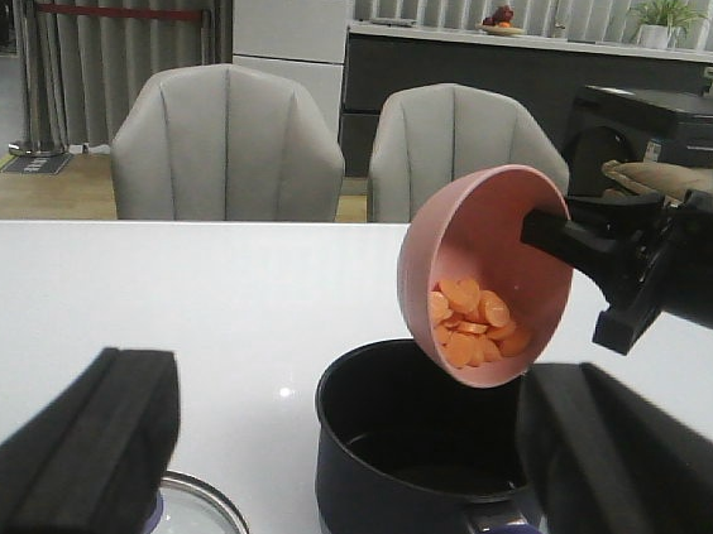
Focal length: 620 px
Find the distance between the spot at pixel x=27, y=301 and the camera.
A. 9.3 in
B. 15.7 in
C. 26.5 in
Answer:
C
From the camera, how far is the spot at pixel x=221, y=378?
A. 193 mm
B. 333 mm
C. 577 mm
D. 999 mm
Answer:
C
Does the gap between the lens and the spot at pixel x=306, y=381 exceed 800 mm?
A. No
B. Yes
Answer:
A
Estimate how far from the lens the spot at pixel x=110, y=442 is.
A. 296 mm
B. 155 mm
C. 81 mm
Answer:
C
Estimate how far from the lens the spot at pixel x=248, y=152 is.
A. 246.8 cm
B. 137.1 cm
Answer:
B
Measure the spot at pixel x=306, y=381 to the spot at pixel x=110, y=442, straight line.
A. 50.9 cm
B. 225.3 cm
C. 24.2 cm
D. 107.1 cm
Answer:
A
